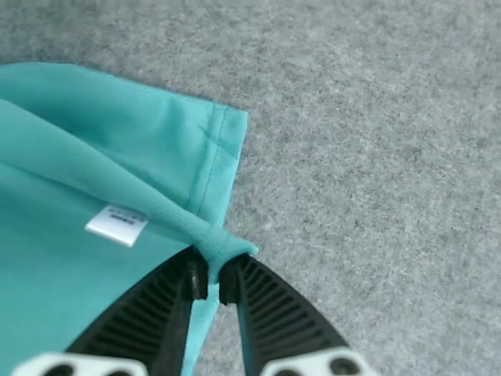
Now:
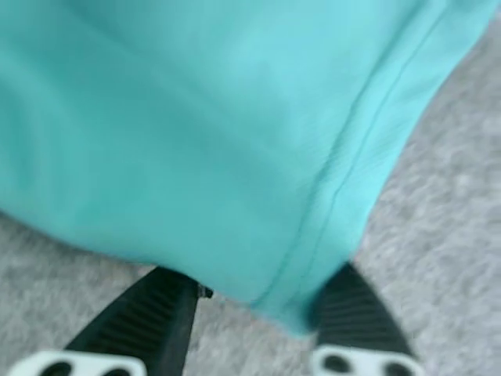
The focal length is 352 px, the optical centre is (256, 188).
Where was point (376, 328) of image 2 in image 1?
on the gripper
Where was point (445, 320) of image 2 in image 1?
out of view
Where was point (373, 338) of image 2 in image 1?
on the gripper
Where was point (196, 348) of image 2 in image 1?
out of view
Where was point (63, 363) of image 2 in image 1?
on the gripper
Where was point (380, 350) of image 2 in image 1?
on the gripper
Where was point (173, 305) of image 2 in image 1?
on the gripper
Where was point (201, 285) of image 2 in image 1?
on the gripper
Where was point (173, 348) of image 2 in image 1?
on the gripper
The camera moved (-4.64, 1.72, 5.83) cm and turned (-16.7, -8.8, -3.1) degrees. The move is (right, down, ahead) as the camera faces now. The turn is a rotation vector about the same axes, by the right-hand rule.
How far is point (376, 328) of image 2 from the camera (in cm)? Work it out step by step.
Same point in image 1: it moves with the camera, so can't triangulate
Estimated depth: about 8.4 cm
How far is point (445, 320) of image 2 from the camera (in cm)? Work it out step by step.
Same point in image 1: out of view, so can't triangulate
Estimated depth: about 12.9 cm
